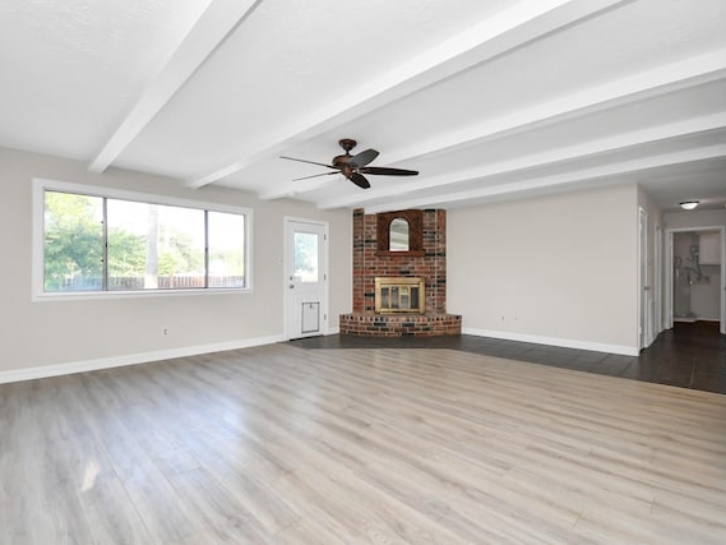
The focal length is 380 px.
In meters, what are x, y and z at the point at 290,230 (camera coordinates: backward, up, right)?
(-6.53, 0.72, -1.25)

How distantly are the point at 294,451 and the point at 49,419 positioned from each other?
209cm

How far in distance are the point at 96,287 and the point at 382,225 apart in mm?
4654

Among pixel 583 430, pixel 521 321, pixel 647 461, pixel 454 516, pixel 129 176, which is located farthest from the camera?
pixel 521 321

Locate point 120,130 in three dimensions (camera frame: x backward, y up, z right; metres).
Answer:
(-3.16, 1.18, -2.02)

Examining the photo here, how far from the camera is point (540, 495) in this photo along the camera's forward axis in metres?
1.95

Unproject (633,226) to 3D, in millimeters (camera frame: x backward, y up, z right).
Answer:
(-5146, 624, 3681)

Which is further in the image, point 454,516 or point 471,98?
point 471,98

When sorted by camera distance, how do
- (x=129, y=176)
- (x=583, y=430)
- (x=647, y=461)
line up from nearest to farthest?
(x=647, y=461), (x=583, y=430), (x=129, y=176)

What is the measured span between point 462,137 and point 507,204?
3.36 m

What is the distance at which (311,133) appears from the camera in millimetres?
3185

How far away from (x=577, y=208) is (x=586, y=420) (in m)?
3.77

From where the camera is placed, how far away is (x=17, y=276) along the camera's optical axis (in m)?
4.02

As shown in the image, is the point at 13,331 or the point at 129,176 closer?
the point at 13,331

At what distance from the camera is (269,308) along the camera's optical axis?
6222 mm

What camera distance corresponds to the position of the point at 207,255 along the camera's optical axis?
557 centimetres

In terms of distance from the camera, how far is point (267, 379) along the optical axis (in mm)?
4088

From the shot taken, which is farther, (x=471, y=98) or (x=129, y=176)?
(x=129, y=176)

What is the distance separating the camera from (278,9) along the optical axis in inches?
74.9

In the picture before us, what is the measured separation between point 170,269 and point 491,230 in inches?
204

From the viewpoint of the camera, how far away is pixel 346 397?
3500 millimetres

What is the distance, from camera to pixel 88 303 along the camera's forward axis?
4.47 m

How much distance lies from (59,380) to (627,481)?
199 inches
